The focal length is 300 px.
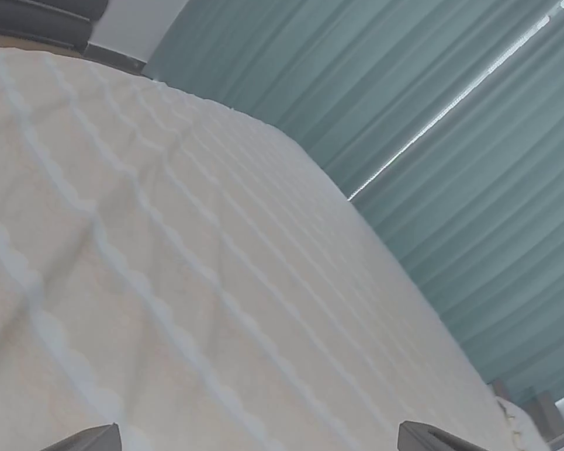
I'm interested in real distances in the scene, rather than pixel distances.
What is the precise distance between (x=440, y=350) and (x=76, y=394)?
940 mm

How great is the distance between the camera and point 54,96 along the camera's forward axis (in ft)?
0.94

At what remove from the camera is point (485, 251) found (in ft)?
4.49

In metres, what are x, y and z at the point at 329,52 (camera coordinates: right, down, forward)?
(0.262, -0.928, 1.549)

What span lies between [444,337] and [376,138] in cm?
100.0

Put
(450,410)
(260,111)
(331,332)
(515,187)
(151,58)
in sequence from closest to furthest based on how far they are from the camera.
1. (331,332)
2. (450,410)
3. (515,187)
4. (260,111)
5. (151,58)

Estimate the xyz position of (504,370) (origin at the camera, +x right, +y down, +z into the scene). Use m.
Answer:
(1.280, 0.756, 1.371)

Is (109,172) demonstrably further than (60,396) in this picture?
Yes

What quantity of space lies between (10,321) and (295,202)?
57.9 centimetres

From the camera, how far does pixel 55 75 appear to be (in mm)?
311

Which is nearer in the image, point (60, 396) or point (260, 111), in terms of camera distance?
point (60, 396)

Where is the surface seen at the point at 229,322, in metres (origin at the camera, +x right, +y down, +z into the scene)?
(-0.046, 0.086, 0.257)

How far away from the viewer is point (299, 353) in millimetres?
299

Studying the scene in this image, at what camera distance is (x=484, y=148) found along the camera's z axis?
52.38 inches

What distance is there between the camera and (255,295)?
313 millimetres

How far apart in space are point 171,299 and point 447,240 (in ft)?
5.00

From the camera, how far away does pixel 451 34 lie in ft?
4.30

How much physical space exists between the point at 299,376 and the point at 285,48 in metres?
1.77

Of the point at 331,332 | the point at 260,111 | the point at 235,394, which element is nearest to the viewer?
the point at 235,394

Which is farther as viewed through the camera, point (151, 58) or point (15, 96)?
point (151, 58)

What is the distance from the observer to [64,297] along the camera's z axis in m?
0.16

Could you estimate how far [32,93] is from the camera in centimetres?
26.0

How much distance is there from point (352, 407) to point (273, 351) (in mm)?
124
